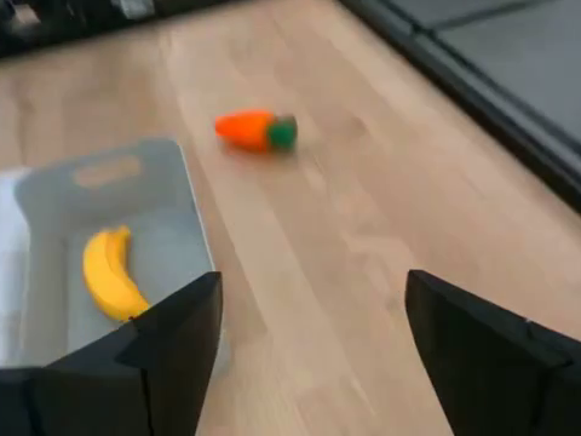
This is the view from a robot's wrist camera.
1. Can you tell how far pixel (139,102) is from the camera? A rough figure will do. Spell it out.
Fifty-two centimetres.
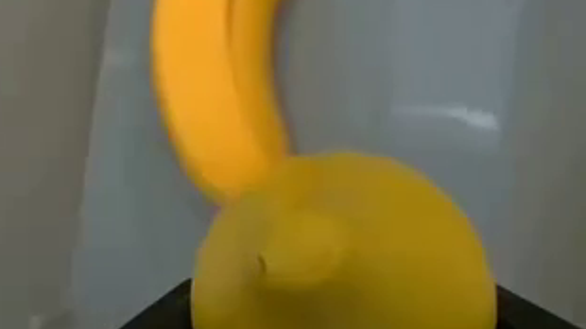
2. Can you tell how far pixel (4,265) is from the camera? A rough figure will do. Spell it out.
Seventeen centimetres.
